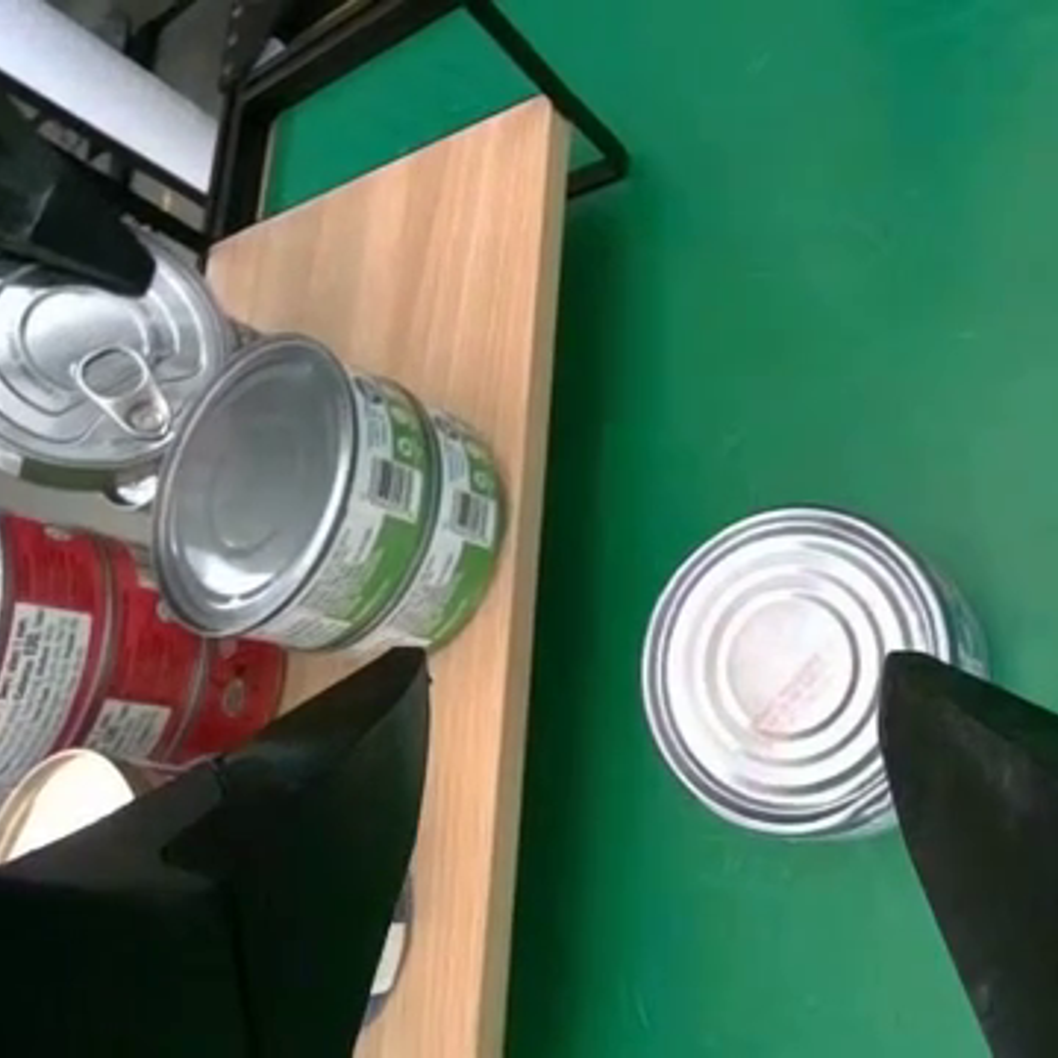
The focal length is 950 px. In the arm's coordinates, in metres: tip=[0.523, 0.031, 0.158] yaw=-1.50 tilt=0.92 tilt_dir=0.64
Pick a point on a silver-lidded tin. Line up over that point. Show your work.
Silver-lidded tin: at (794, 674)
Where the gripper would land: (993, 814)
Offset right in the picture ≈ -0.035 m
Offset up in the picture ≈ 0.034 m
Picture right, in the arm's axes = (cos(yaw), sin(yaw)) = (cos(-1.50), sin(-1.50)) = (0.071, -0.997)
Picture up, in the arm's axes = (-sin(yaw), cos(yaw)) = (0.997, 0.071)
Move = offset right × picture right + offset up × picture up = -0.035 × (0.071, -0.997) + 0.034 × (0.997, 0.071) = (0.031, 0.037) m
Goal = tip + move = (0.523, 0.031) + (0.031, 0.037) = (0.554, 0.068) m
Distance to move = √(0.031² + 0.037²) = 0.048 m
Lined up to begin with (within 0.02 m)? 0.048 ≥ 0.02, so no
